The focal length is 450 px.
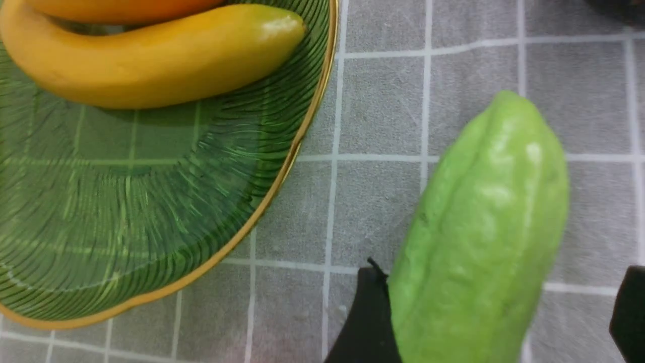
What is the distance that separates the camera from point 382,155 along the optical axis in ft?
0.660

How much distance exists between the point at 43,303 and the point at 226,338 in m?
0.084

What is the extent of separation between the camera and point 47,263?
0.765 ft

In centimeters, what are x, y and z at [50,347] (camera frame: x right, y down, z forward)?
(-14.7, 8.6, 24.5)

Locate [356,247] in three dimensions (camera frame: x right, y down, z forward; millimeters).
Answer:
(13, 26, 198)

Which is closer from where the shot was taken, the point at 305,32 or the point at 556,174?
the point at 556,174

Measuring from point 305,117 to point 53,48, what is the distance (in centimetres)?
13.1

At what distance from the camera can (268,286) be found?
20.8 cm

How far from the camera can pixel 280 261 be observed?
0.208 metres

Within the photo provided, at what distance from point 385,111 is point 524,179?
7.8 centimetres

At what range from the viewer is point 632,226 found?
0.166 m

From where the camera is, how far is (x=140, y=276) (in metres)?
0.212

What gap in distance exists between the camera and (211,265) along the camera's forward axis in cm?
17.8

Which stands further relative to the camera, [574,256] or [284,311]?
[284,311]

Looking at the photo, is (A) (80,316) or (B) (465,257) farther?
(A) (80,316)

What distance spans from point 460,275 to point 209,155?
14.1cm

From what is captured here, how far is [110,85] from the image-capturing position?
212 mm
